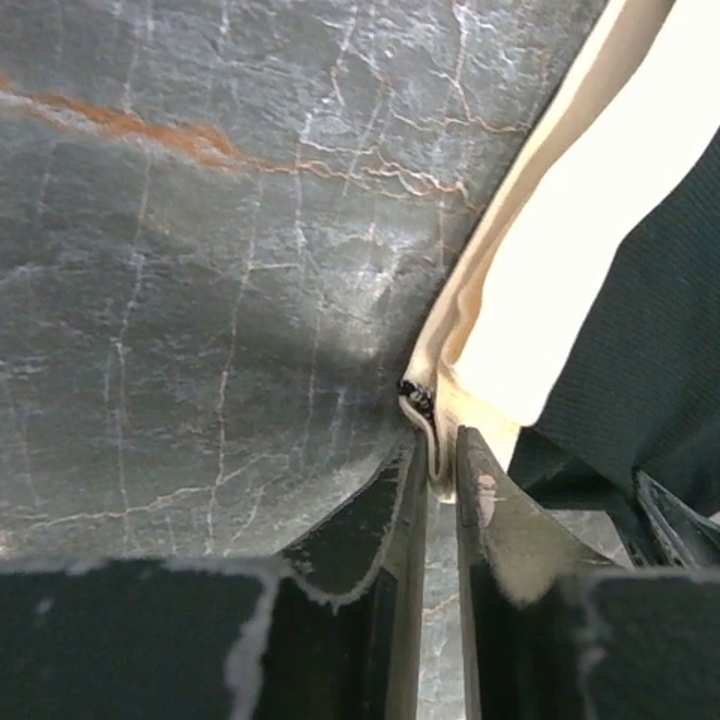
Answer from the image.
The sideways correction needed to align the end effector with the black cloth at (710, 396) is 4 in to the right.
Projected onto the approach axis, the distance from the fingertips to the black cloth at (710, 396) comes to 2 in.
